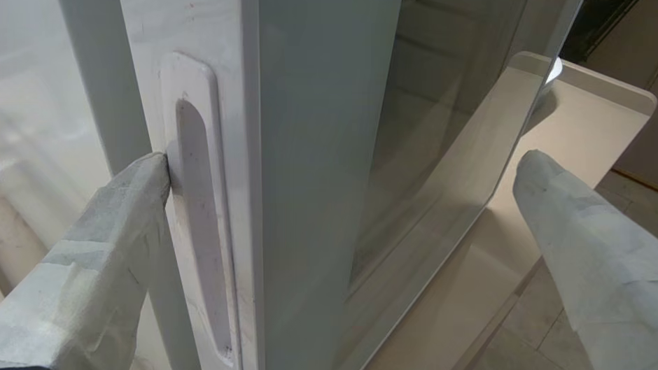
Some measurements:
quick q: the spot at pixel (162, 177) under 350 millimeters from the cam? -> yep
What's the difference between how far the spot at pixel (444, 264) is and how far the spot at pixel (232, 273) is from the camera, in millimeters? A rough figure will do. Leave out the unit. -> 312
I'm trying to figure out how much farther back the spot at pixel (545, 367) is than the spot at pixel (491, 229). Any idea, in millimeters? A rough figure will do. Leave out the unit. -> 873
Compute the depth of the spot at pixel (220, 220) in camera coordinates. I need it in millimeters. A rough figure will do. Leave out the unit. -> 136
Judge whether the spot at pixel (100, 115) lies more than 260 millimeters away from the camera. -> nope
How far is it from the spot at pixel (162, 177) over to the spot at pixel (444, 264), in millimeters? A rough figure will do. Leave out the unit. -> 373
